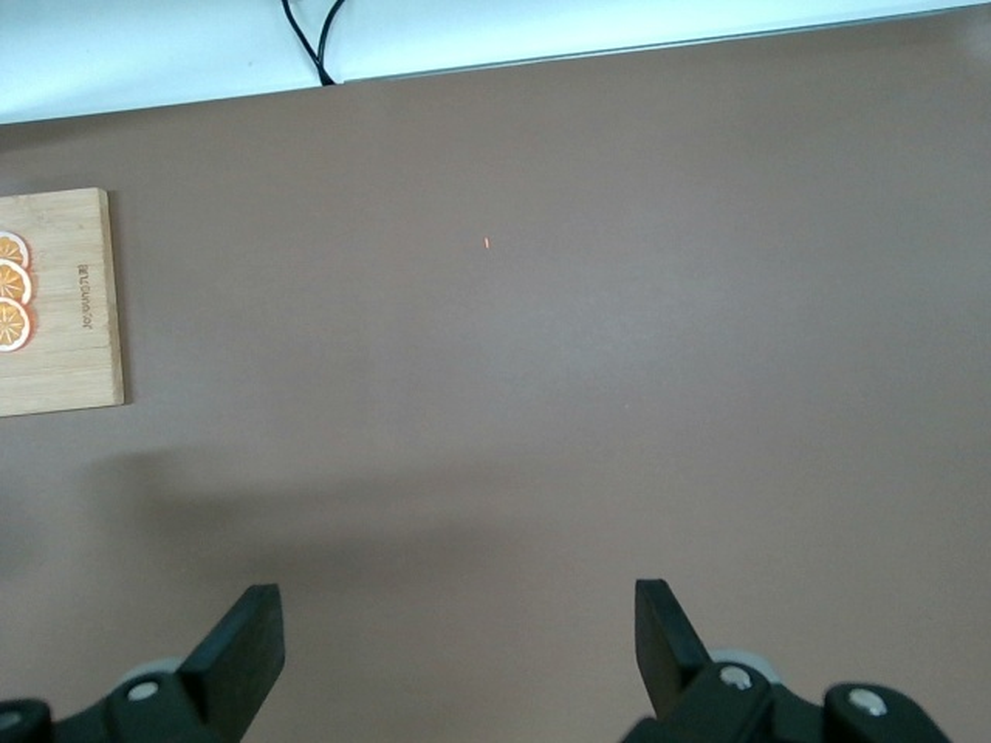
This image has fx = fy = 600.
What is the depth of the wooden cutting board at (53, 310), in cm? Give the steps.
Actual span: about 23.6 cm
Endpoints: (44, 194), (62, 410)
Span in the image = sqrt((62 - 44)^2 + (410 - 194)^2) = 217 px
Depth = focal length * actual span / span in the image = 600 * 23.6 / 217 = 65.3 cm
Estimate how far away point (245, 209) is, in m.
0.650
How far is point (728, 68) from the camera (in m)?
0.638
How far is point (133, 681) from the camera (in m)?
0.104
